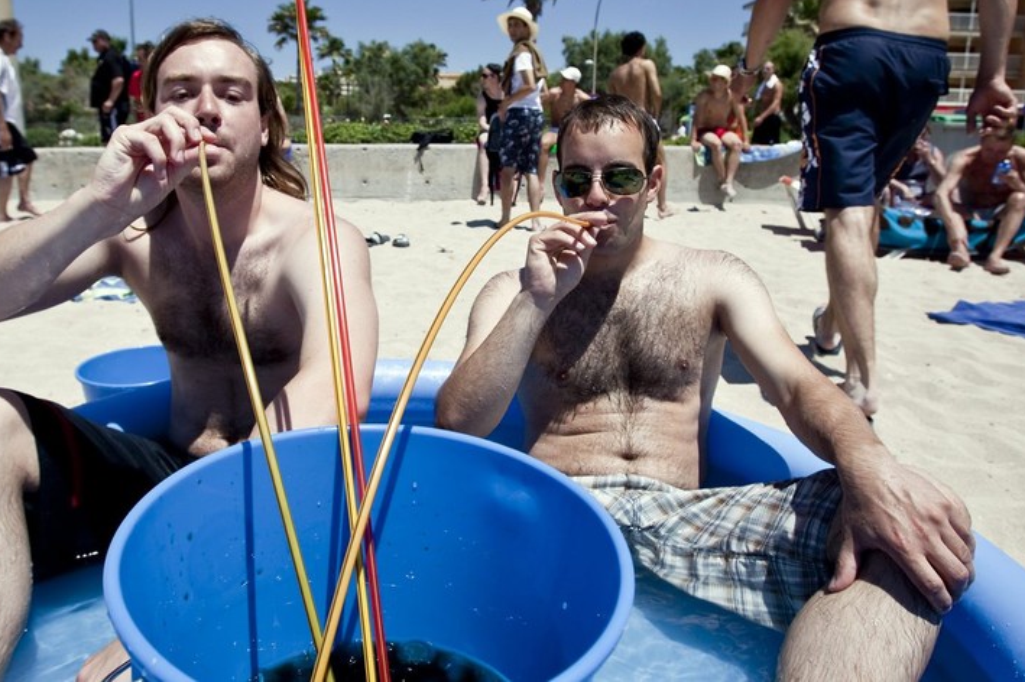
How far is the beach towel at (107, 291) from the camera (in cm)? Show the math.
Endpoints: (72, 299), (135, 300)
Real span ≈ 37.9 cm
Span in the image = √((135 - 72)² + (300 - 299)²) = 63 px
Focal length ≈ 780 px
Depth = focal length × real span / span in the image = 780 × 37.9 / 63 = 469.2 cm
